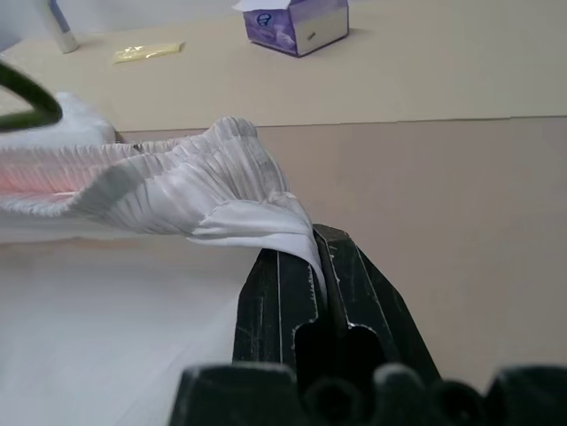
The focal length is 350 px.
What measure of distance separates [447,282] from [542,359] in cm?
5.4

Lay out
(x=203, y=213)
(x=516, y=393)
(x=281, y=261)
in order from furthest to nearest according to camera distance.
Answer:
(x=203, y=213) → (x=281, y=261) → (x=516, y=393)

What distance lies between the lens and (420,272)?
0.21 m

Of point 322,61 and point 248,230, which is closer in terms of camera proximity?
point 248,230

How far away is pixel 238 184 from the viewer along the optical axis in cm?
9.4

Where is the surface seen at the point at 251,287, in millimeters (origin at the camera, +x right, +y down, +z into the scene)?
(-5, 14, 66)

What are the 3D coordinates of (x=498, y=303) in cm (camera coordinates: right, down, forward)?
(11.8, 4.9, 18.5)

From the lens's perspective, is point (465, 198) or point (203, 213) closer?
point (203, 213)

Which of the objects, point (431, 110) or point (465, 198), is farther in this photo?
point (431, 110)

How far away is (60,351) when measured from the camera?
0.560ft

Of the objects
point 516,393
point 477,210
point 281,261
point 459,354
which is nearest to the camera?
point 516,393

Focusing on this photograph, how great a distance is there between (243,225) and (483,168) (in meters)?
0.24

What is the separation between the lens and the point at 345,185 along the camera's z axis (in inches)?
10.65

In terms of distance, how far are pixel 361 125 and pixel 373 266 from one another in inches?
11.04

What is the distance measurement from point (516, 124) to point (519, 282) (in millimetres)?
162

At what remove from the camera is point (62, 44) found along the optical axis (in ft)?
2.23

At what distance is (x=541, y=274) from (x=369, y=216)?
103mm

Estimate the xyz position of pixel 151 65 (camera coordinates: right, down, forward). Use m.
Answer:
(-0.203, -0.236, 0.555)

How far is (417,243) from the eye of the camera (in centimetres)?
22.1

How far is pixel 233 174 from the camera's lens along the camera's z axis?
95 millimetres

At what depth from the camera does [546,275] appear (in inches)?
7.53

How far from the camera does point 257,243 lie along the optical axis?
0.07 metres

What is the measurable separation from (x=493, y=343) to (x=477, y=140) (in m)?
0.17
